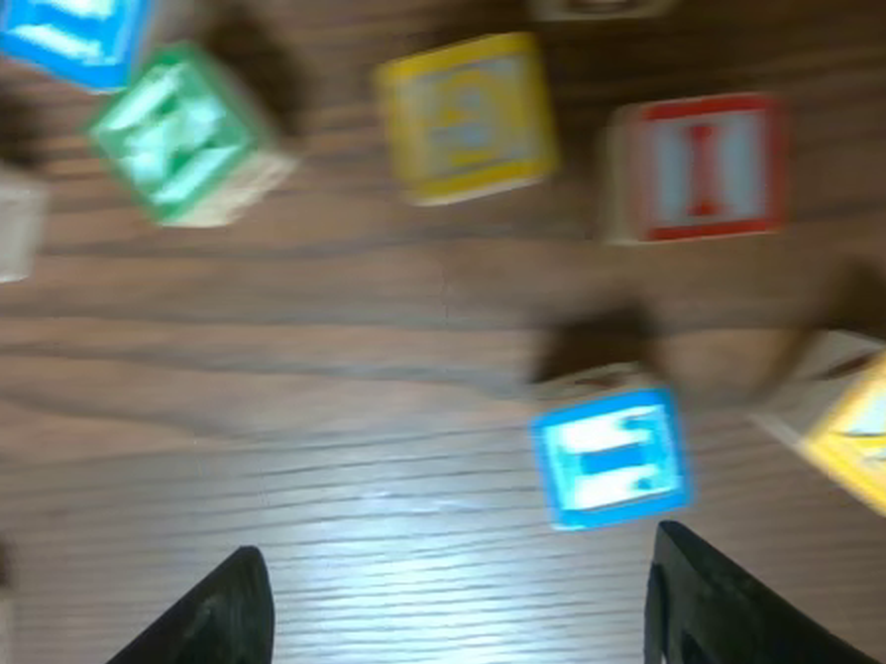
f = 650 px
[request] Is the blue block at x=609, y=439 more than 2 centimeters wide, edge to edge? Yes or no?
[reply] Yes.
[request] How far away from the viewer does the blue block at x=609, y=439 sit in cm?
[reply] Around 15.0 centimeters.
